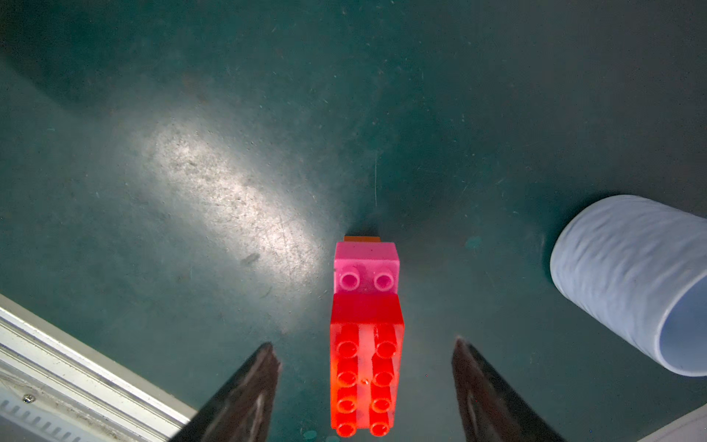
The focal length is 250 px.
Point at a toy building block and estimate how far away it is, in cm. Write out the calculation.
Position in the image: (366, 344)
Edges: (330, 336), (403, 336)
Size in the image = 403 − 330 = 73 px
Actual size ≈ 3.3 cm
Distance from the camera = focal length × actual size ÷ size in the image = 250 × 3.3 ÷ 73 = 11.3 cm
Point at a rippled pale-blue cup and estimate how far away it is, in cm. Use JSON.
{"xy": [627, 276], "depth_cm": 17.8}
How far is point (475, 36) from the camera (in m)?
0.179
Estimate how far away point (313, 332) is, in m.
0.254
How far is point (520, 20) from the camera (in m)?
0.177
